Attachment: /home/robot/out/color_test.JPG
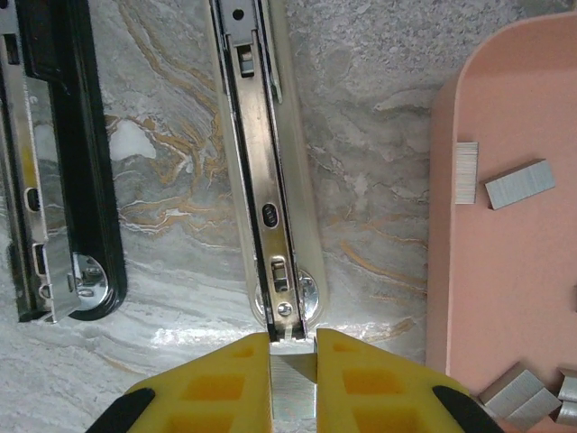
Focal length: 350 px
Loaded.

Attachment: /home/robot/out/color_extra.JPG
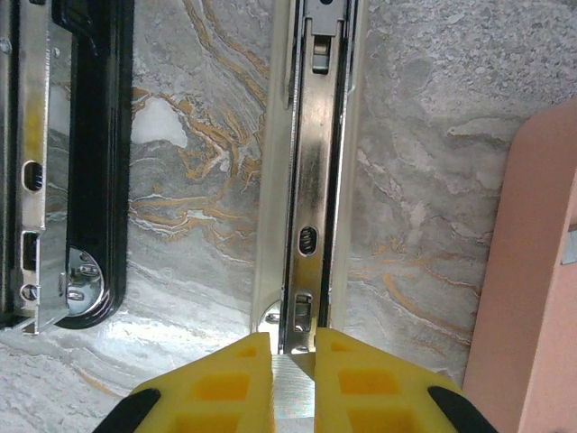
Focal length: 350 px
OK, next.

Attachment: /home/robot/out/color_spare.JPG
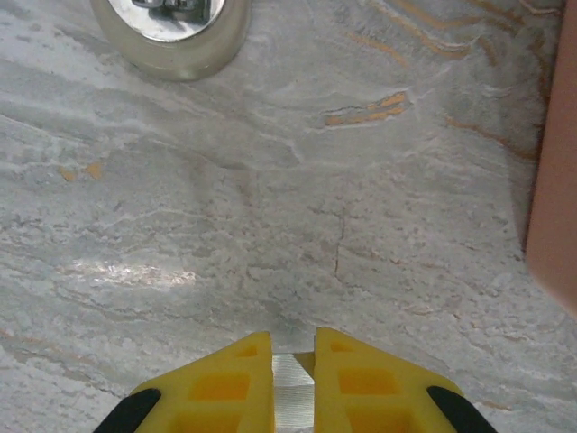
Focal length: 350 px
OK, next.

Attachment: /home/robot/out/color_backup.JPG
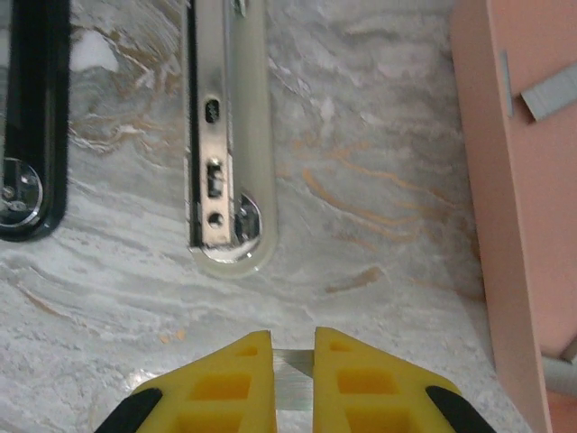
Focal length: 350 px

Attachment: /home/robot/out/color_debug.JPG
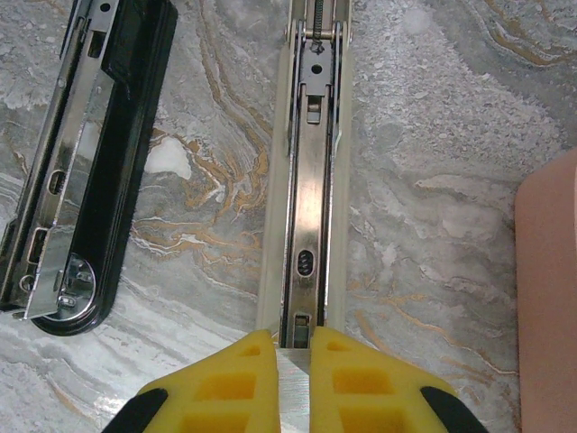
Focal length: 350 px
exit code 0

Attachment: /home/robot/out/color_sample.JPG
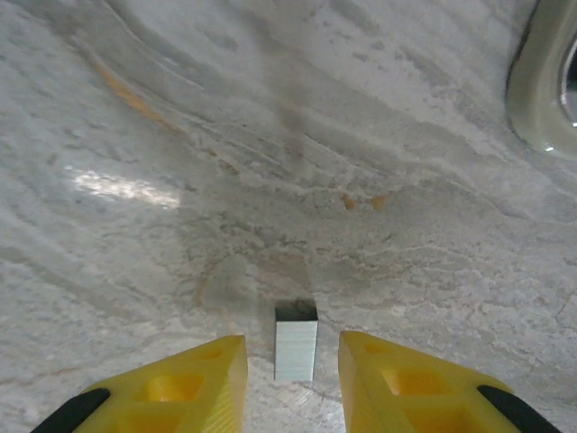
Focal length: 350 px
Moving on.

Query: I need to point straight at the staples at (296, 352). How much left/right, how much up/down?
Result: Right: 0.1 cm, then down: 1.5 cm.
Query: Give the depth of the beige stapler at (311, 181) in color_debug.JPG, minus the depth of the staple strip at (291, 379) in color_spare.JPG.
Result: 2.3 cm.
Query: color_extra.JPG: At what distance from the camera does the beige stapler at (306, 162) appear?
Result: Approx. 10.4 cm.
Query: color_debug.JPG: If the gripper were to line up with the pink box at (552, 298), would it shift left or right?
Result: Right.
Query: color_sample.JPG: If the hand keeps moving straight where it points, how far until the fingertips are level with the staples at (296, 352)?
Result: Approx. 1.4 cm.
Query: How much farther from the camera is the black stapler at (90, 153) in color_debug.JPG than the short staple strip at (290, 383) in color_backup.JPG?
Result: 3.7 cm.
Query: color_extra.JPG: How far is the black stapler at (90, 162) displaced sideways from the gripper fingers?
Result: Left: 7.2 cm.
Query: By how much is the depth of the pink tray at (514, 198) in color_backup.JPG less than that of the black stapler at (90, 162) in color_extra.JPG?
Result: 2.8 cm.
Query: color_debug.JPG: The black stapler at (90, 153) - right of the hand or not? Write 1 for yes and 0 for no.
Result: 0
